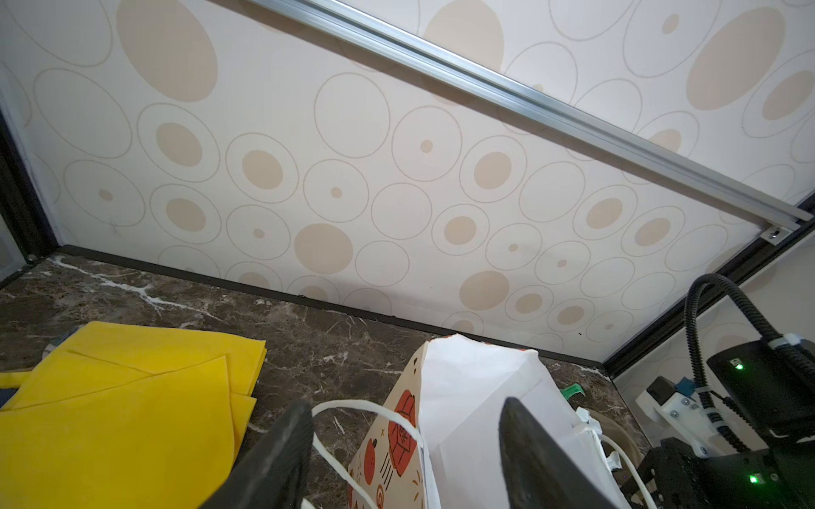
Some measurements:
Query: Report the distance the yellow napkin @ (124, 410) lies ahead of the fingertips along the gripper's heading. Give it in centimetres.
Result: 12.8 cm
Query: hmm, the yellow napkin @ (124, 410)... left of my hand or right?
Result: left
